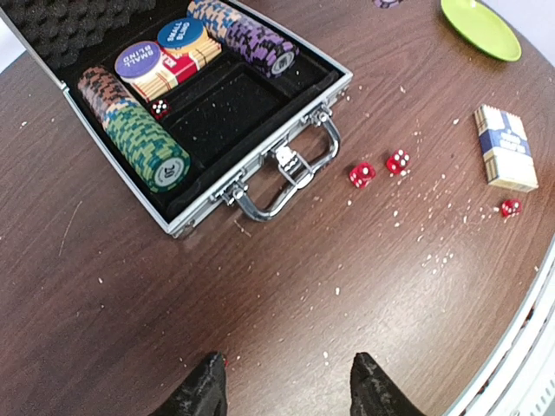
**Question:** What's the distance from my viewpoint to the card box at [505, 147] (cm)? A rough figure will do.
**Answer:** 24 centimetres

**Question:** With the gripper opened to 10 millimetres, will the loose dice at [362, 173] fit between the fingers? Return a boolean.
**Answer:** false

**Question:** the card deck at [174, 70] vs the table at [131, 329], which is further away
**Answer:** the card deck

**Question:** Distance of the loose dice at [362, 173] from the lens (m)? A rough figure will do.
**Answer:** 0.23 metres

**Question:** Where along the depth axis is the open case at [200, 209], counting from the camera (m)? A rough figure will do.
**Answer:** 0.21 metres

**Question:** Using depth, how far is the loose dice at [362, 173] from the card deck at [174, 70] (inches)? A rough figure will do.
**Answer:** 8 inches

